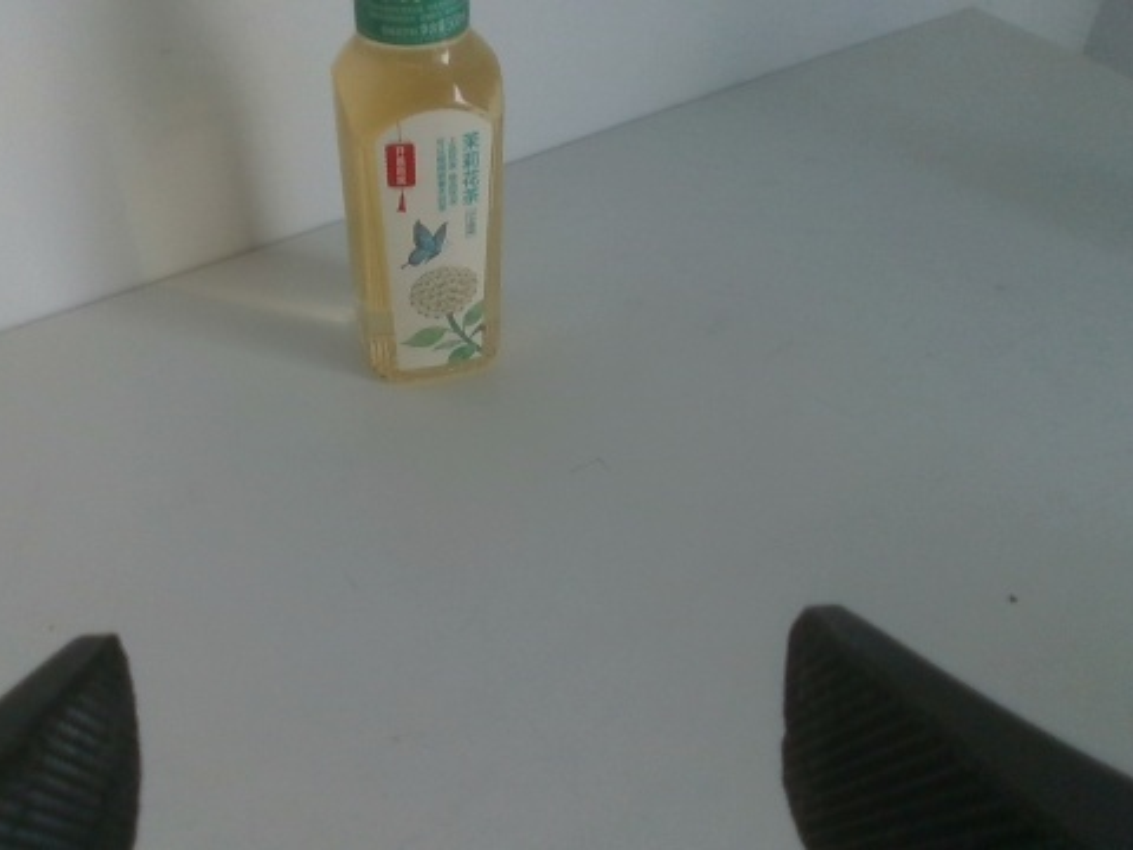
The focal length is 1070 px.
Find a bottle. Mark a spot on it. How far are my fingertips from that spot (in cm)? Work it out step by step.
Where the fingertips would meet: at (469, 703), depth ≈ 11.9 cm
Bottle: at (416, 74), depth ≈ 37.6 cm
Ahead = object depth − fingertip depth = 37.6 − 11.9 = 25.7 cm
Right of the fingertips ≈ -1.0 cm
Down from the fingertips ≈ -15.4 cm
Distance = √(ahead² + right² + down²) = √(25.7² + (-1.0)² + (-15.4)²) = 30.0 cm
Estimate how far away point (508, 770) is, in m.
0.337
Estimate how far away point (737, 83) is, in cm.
64.6
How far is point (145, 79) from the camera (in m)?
0.463
